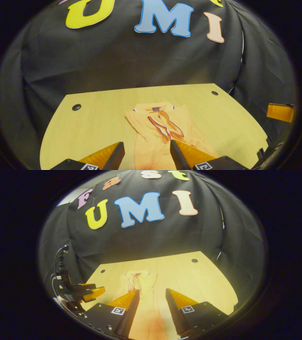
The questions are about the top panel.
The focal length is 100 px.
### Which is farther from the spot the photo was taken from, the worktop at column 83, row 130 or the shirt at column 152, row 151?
the worktop

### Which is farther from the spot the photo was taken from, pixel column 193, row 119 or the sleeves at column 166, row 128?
pixel column 193, row 119

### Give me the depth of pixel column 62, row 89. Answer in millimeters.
about 488 mm

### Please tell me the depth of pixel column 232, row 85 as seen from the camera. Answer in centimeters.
about 88.8 cm

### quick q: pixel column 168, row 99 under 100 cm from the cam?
yes

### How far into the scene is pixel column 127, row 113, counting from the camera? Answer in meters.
about 0.414 m

